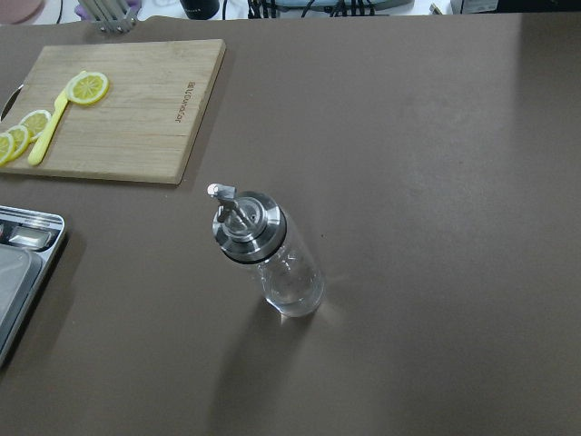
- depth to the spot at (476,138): 474 millimetres.
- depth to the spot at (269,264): 334 millimetres.
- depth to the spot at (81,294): 491 millimetres.
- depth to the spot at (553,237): 409 millimetres.
